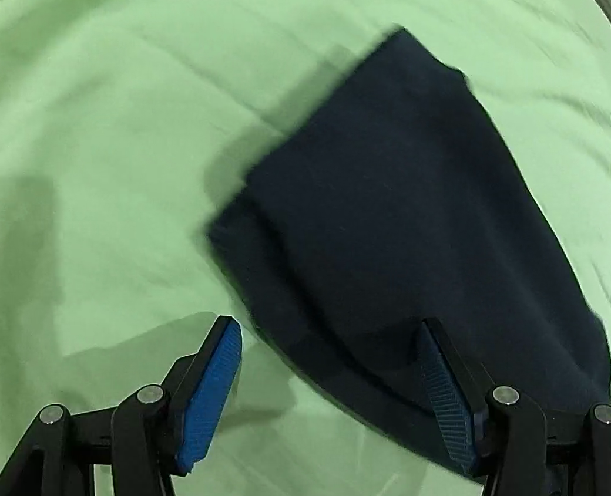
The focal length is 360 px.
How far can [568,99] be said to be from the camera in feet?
0.80

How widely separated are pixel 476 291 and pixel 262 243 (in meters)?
0.10

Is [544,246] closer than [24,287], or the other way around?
[24,287]

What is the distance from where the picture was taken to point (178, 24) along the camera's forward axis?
0.440ft

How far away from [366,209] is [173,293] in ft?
0.28

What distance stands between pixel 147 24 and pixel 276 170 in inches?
3.64

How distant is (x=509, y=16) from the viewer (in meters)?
0.23

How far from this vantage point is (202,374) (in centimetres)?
9.0

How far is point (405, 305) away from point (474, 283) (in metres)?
0.04

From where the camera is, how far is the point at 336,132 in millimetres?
152

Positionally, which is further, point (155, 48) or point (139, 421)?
point (155, 48)

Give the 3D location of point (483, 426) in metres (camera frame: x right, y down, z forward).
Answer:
(0.039, 0.041, 0.067)

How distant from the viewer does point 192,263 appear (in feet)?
0.46

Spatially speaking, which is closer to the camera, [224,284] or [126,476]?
[126,476]

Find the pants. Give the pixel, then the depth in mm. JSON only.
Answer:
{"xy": [394, 211], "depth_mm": 149}

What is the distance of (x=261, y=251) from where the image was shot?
0.15 m

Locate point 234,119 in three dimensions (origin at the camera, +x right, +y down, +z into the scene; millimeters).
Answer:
(-32, -56, 148)

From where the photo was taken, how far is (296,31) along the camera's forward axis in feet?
0.52
